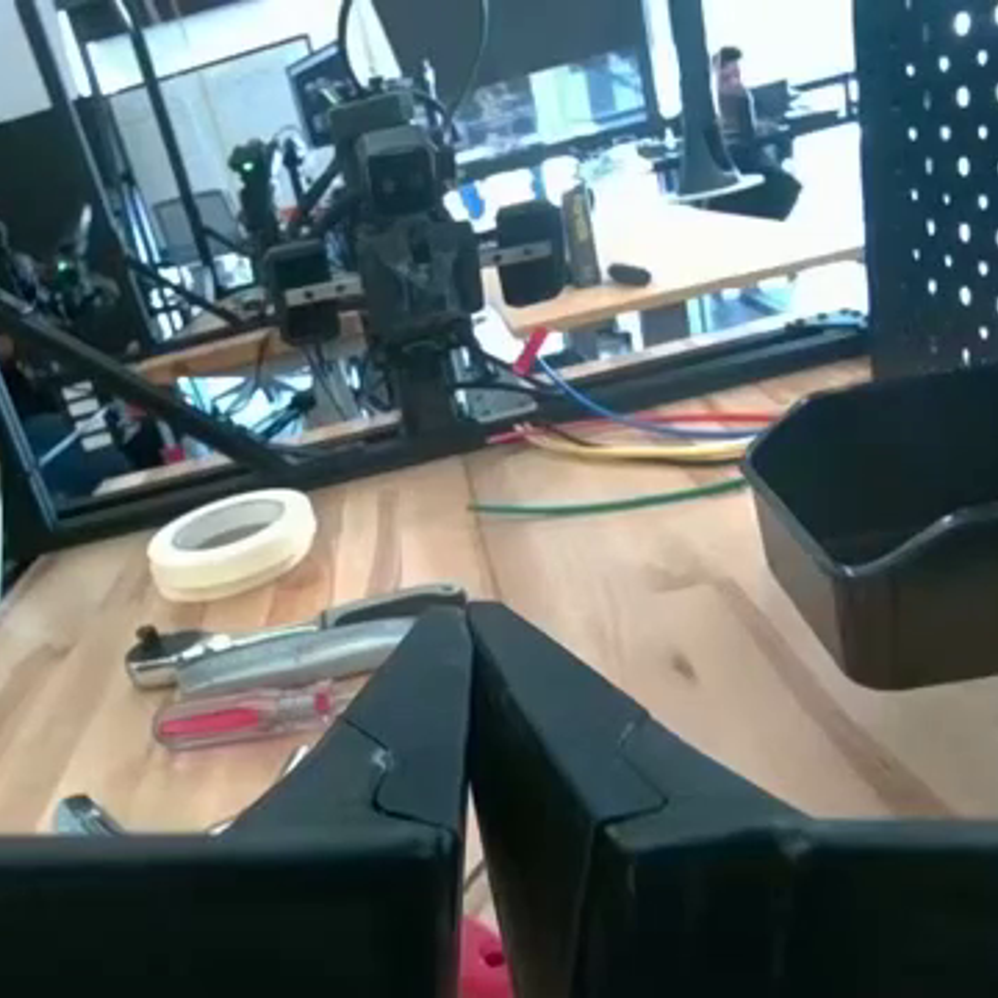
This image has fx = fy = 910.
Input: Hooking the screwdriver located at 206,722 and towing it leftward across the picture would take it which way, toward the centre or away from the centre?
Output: away from the centre
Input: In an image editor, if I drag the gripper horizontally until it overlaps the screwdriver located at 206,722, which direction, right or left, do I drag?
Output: left
